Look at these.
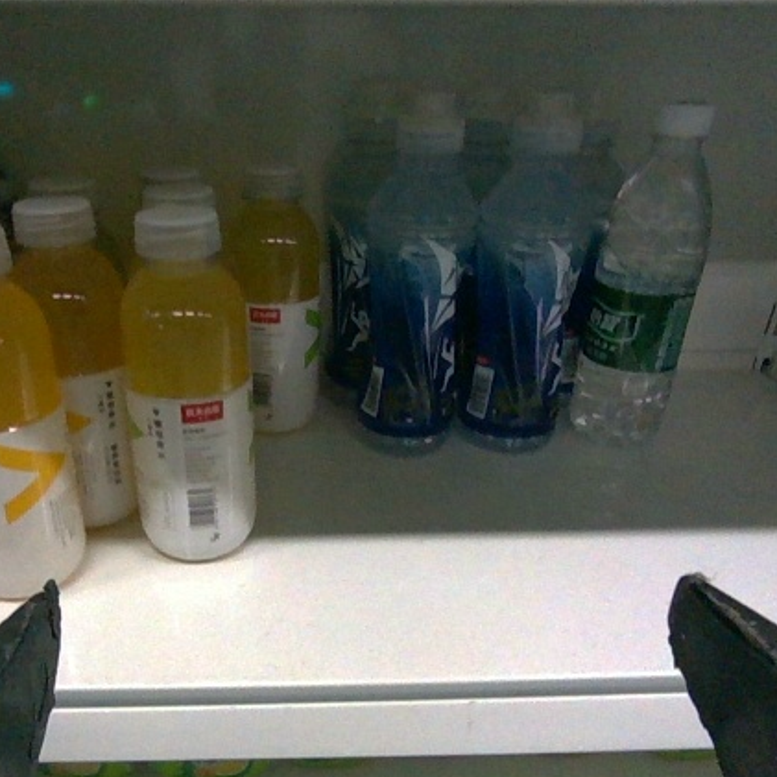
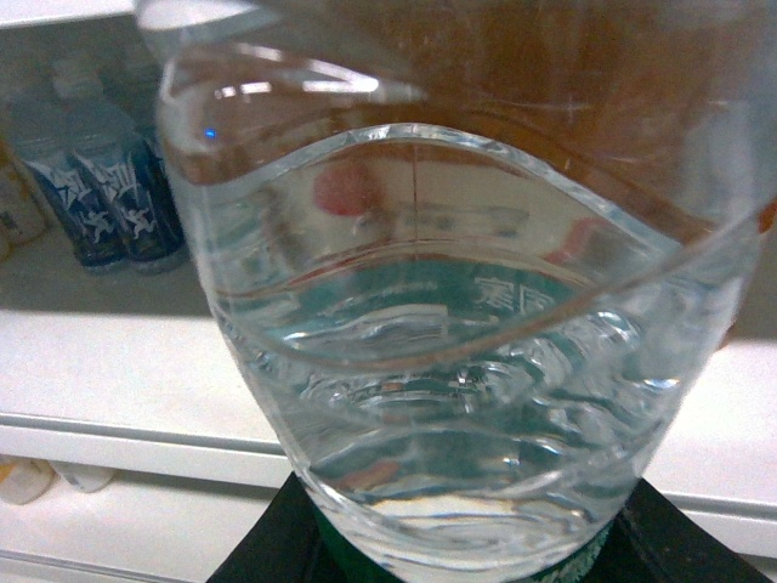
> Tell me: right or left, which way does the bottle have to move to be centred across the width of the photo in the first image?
left
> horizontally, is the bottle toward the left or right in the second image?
left
